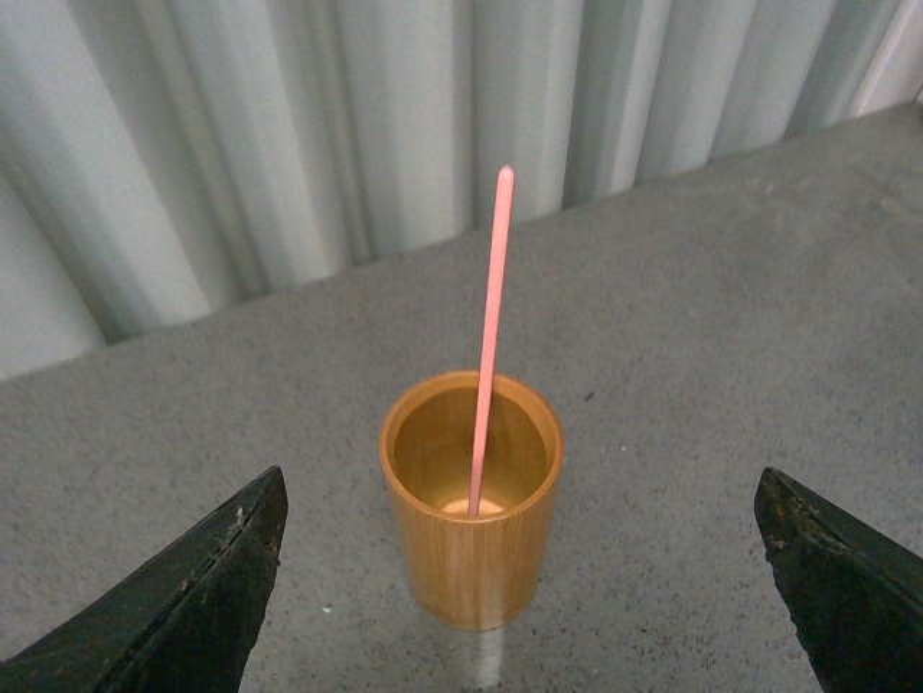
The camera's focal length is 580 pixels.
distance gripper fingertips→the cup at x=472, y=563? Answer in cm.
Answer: 16.7 cm
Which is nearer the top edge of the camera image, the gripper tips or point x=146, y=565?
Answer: the gripper tips
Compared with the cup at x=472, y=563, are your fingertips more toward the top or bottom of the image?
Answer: top
